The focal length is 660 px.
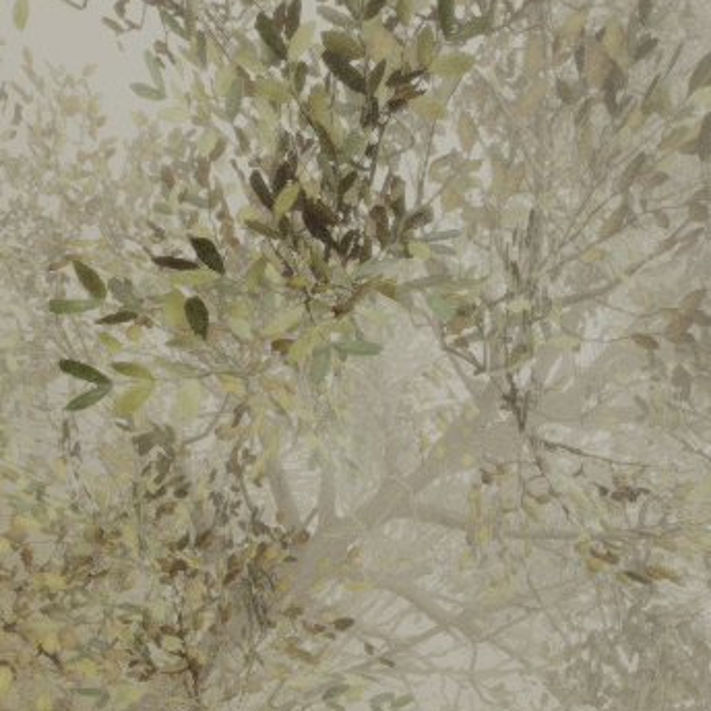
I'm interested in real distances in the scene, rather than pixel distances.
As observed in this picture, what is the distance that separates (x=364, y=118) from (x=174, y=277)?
3.30 feet

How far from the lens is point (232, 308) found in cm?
269

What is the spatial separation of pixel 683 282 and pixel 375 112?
5.89 metres

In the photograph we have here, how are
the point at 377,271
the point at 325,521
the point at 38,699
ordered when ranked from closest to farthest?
the point at 377,271 → the point at 38,699 → the point at 325,521

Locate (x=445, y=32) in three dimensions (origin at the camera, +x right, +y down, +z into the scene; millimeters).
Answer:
(332, -1122, 2556)

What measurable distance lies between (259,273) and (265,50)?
4.32ft

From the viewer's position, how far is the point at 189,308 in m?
2.61

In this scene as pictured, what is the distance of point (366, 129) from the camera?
3085 mm

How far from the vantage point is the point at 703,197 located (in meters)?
4.21

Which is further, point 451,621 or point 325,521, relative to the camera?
point 325,521

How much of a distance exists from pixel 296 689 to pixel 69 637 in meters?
1.49

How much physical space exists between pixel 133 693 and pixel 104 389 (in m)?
1.74

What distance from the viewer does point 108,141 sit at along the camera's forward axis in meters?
6.64

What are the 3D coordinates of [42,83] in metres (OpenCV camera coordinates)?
(-2.99, -2.53, 7.09)

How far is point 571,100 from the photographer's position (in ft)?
13.5

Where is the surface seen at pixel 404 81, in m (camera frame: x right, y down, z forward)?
(0.19, -0.99, 2.64)

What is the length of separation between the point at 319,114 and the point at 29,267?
5.87 meters

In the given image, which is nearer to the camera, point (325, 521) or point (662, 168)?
point (662, 168)

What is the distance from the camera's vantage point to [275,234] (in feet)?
9.69

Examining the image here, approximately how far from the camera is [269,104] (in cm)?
341

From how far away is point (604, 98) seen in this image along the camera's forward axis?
12.8 ft

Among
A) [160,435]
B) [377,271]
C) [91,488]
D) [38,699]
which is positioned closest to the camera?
[377,271]

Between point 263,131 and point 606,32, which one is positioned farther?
point 606,32
